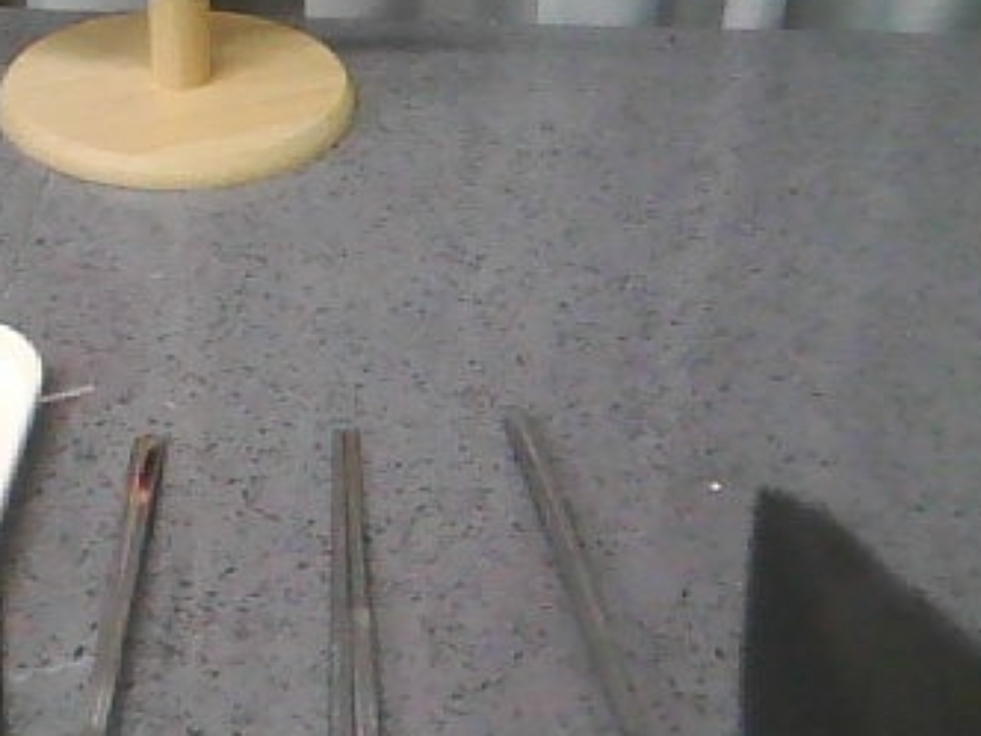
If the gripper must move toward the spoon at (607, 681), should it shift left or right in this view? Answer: right
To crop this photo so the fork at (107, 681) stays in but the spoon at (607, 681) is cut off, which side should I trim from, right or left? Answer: right
